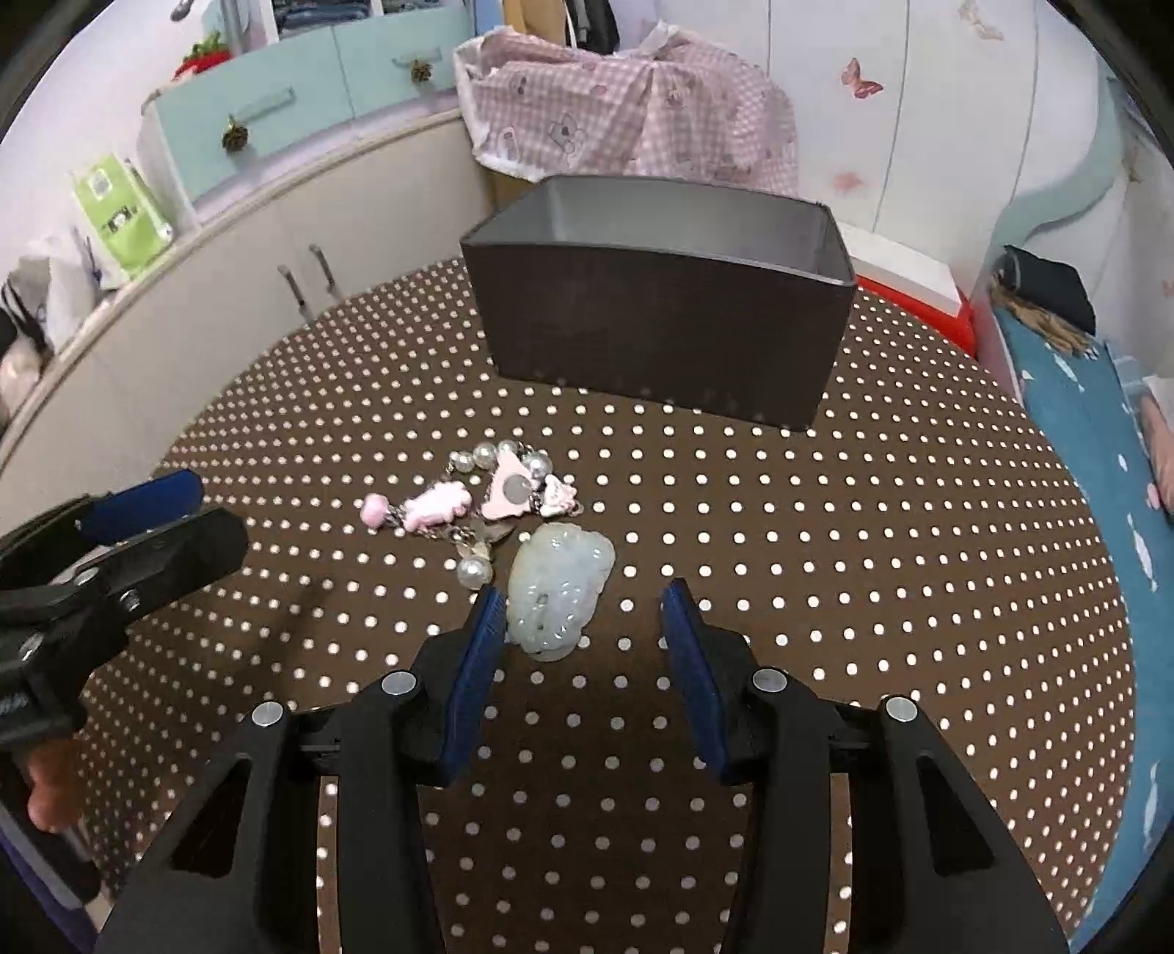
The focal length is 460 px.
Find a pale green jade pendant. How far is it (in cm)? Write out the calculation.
Pixel: (560, 584)
Edge pixels: (526, 653), (578, 526)
Span in the image = √((578 - 526)² + (653 - 526)²) = 137 px
Actual span ≈ 4.2 cm
Depth = focal length · actual span / span in the image = 460 · 4.2 / 137 = 14.1 cm
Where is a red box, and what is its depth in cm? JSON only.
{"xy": [942, 323], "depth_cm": 82.5}
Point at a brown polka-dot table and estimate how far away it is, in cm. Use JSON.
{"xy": [844, 588], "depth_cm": 12.9}
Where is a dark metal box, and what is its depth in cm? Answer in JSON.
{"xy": [661, 338], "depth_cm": 15.8}
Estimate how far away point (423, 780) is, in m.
0.062
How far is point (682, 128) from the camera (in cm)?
59.4
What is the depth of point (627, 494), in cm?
15.9
